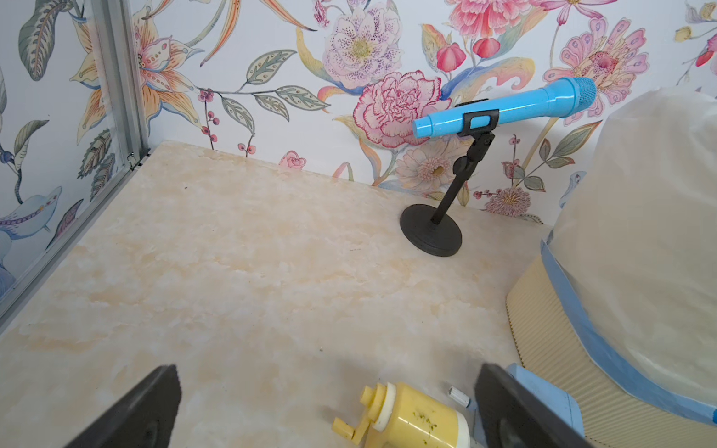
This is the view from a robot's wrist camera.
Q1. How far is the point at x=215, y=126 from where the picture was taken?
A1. That's 518 mm.

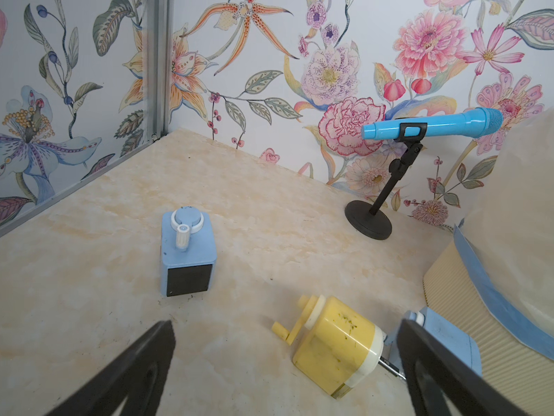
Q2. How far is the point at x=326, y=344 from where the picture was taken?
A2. That's 222 mm.

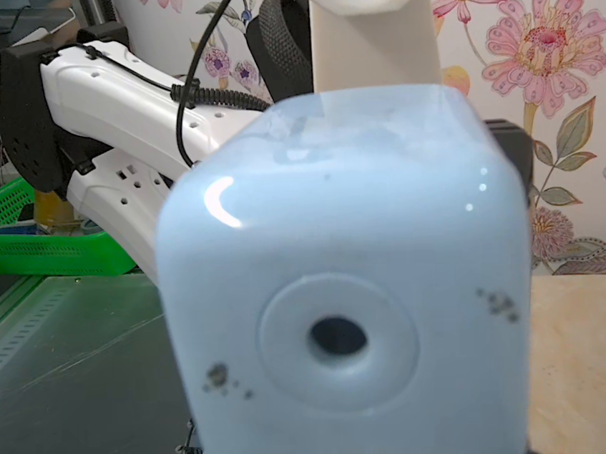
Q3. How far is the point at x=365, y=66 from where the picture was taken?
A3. That's 144 mm.

